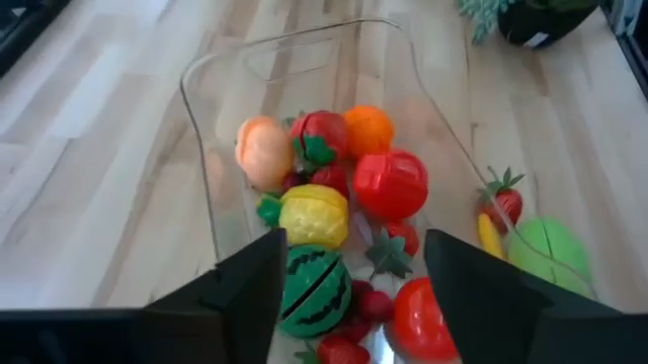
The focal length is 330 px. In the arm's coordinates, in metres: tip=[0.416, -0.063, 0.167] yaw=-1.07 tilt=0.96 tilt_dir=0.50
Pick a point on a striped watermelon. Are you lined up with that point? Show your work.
Striped watermelon: pixel (315, 289)
Going straight down, the gripper lands at: (342, 317)
Offset right in the image ≈ -0.017 m
Offset up in the image ≈ 0.014 m
Image right, in the arm's axes = (cos(yaw), sin(yaw)) = (cos(-1.07), sin(-1.07)) = (0.480, -0.877)
Image up, in the arm's axes = (-sin(yaw), cos(yaw)) = (0.877, 0.480)
Move = offset right * image right + offset up * image up = -0.017 * (0.480, -0.877) + 0.014 * (0.877, 0.480) = (0.004, 0.022) m
Target = tip + move = (0.416, -0.063) + (0.004, 0.022) = (0.420, -0.041) m
Distance to move = sqrt(0.004^2 + 0.022^2) = 0.022 m
Lined up (within 0.02 m)? 0.022 >= 0.02, so no
